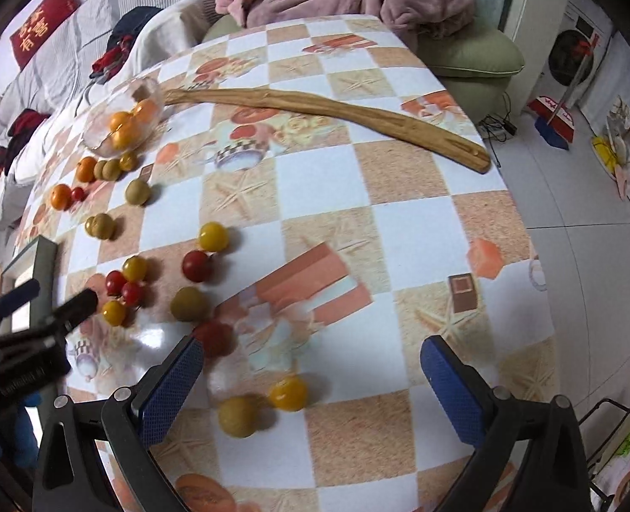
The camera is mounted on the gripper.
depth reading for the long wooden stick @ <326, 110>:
0.212 m
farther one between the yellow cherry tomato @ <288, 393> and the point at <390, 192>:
the point at <390, 192>
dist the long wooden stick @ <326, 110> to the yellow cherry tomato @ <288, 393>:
0.227 m
